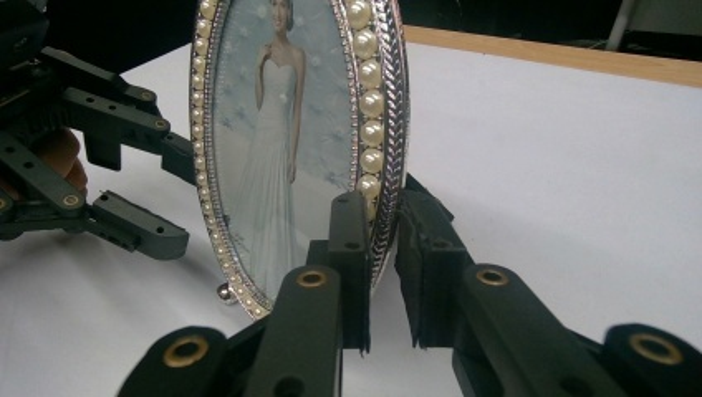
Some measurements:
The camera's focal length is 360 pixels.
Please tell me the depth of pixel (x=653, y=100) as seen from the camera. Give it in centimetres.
About 30 centimetres from the camera.

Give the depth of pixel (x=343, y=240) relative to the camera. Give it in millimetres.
76 millimetres, roughly.

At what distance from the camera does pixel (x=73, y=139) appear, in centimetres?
Looks like 20 centimetres.

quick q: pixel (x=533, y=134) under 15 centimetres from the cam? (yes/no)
No.

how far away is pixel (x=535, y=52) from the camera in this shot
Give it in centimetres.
41 centimetres from the camera.

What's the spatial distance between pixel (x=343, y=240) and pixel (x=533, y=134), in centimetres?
It comes to 25 centimetres.

